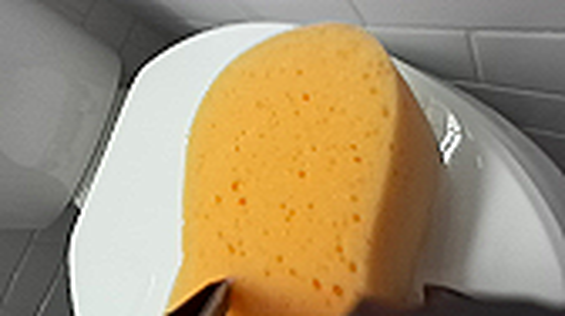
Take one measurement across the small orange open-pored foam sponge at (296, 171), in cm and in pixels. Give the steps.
Real span ~ 11.7 cm
Edges: (191, 158), (434, 188)
Span in pixels = sqrt((434 - 191)**2 + (188 - 158)**2) = 245 px
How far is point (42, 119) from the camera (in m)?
0.423
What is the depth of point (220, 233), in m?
0.132
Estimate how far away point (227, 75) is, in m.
0.158
